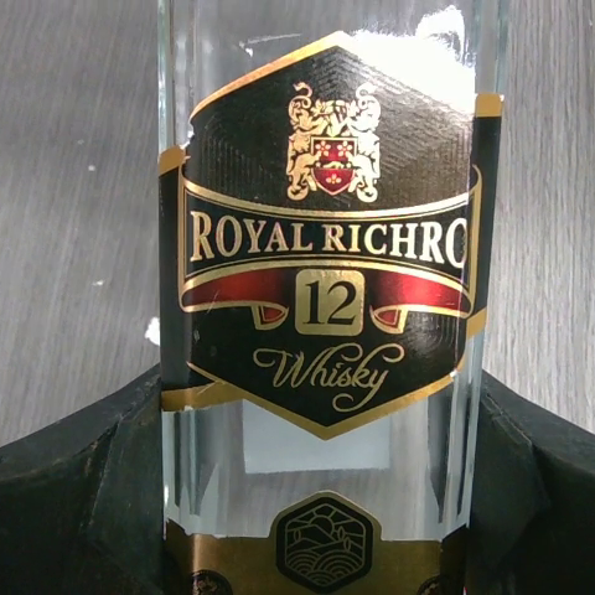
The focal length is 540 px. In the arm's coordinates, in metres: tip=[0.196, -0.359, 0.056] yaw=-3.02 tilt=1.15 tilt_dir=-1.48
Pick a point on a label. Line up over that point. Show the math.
Label: at (330, 179)
Going straight down, the gripper lands at: (319, 365)
Offset right in the picture ≈ -0.002 m
Offset up in the picture ≈ 0.020 m
Picture right, in the arm's axes = (cos(yaw), sin(yaw)) = (cos(-3.02), sin(-3.02)) = (-0.993, -0.121)
Picture up, in the arm's axes = (-sin(yaw), cos(yaw)) = (0.121, -0.993)
Move = offset right × picture right + offset up × picture up = -0.002 × (-0.993, -0.121) + 0.020 × (0.121, -0.993) = (0.004, -0.020) m
Target = tip + move = (0.196, -0.359) + (0.004, -0.020) = (0.200, -0.379) m
Length of the move = √(0.004² + (-0.020)²) = 0.02040 m
Lined up to begin with (within 0.02 m)? 0.02040 ≥ 0.02, so no
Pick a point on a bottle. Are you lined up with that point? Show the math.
Bottle: at (330, 102)
Going straight down, the gripper lands at: (319, 365)
Offset right in the picture ≈ -0.002 m
Offset up in the picture ≈ 0.032 m
Picture right, in the arm's axes = (cos(yaw), sin(yaw)) = (cos(-3.02), sin(-3.02)) = (-0.993, -0.121)
Picture up, in the arm's axes = (-sin(yaw), cos(yaw)) = (0.121, -0.993)
Move = offset right × picture right + offset up × picture up = -0.002 × (-0.993, -0.121) + 0.032 × (0.121, -0.993) = (0.006, -0.032) m
Target = tip + move = (0.196, -0.359) + (0.006, -0.032) = (0.202, -0.391) m
Length of the move = √(0.006² + (-0.032)²) = 0.033 m
Lined up (within 0.02 m)? 0.033 ≥ 0.02, so no
